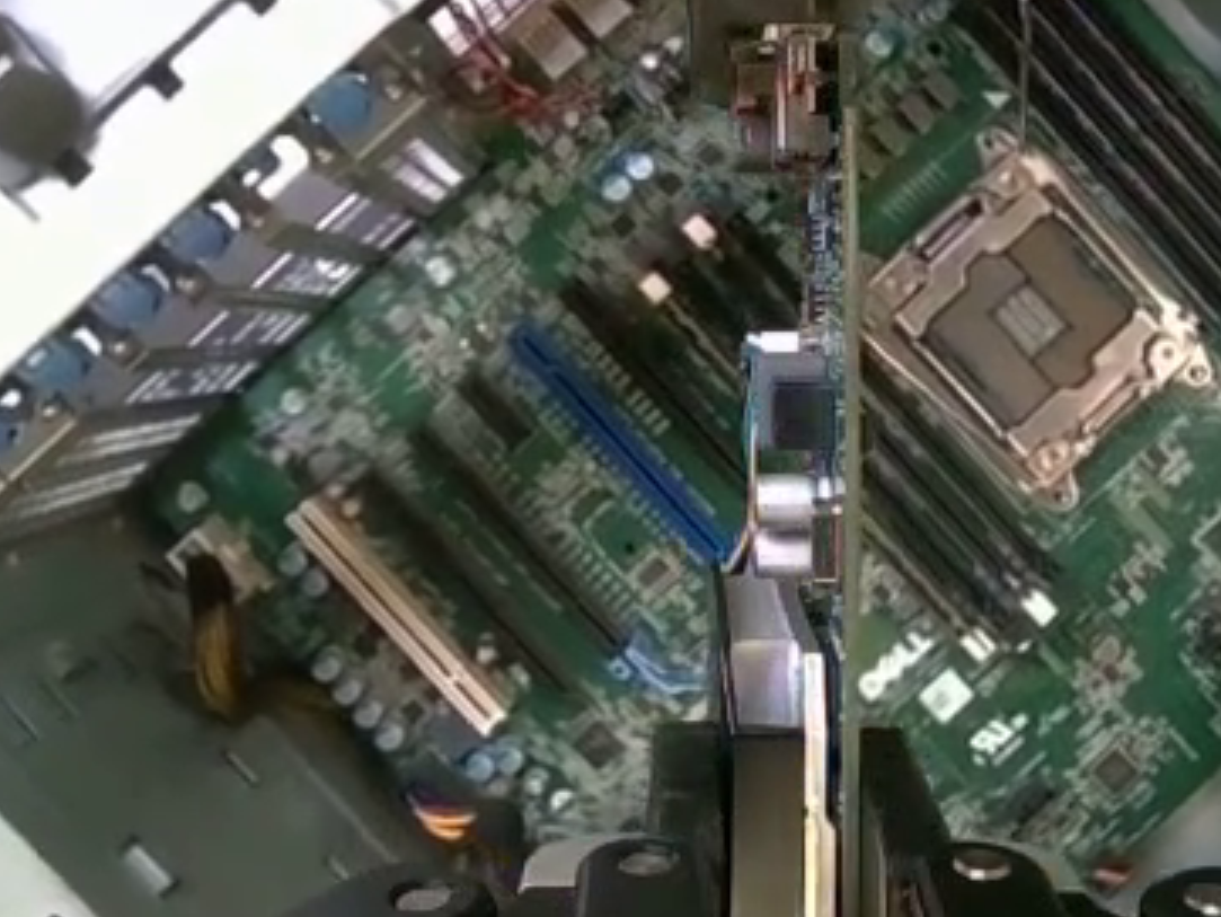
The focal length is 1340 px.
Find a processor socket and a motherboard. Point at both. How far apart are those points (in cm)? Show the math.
Processor socket: pixel (1019, 316), depth ~ 40.1 cm
Motherboard: pixel (1171, 444), depth ~ 40.5 cm
Gap in the image plane ~ 6.1 cm
Depth gap = 40.5 - 40.1 = 0.4 cm
Distance = sqrt(gap in the image plane**2 + depth gap**2) = sqrt(6.1**2 + 0.4**2) = 6.1 cm
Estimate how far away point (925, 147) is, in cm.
40.1
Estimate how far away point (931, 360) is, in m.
0.398
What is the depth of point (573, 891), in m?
0.111
